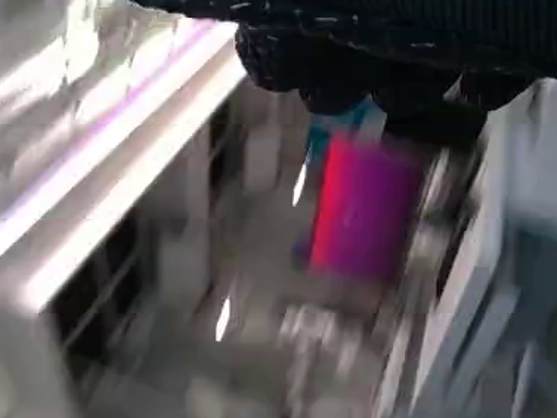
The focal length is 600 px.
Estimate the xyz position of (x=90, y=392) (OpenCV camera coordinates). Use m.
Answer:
(-1.281, 1.254, 4.311)

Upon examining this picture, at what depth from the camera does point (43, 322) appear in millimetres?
3363

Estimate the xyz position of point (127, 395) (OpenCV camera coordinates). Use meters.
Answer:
(-1.030, 1.279, 4.305)

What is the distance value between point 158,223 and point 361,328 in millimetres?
1758

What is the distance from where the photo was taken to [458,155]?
201.3 centimetres

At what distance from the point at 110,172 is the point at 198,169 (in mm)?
875

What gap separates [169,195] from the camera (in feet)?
15.354

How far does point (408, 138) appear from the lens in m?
2.031

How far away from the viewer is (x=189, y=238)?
4660 millimetres

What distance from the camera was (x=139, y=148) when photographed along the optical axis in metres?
4.063

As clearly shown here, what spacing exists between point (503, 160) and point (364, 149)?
0.426 meters

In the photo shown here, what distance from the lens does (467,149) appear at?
6.511ft

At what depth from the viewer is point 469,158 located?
2.003 meters

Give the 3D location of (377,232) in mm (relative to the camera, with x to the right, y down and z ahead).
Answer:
(336, 78, 1995)

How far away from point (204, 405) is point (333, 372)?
955 millimetres

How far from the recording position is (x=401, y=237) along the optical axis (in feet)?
6.444
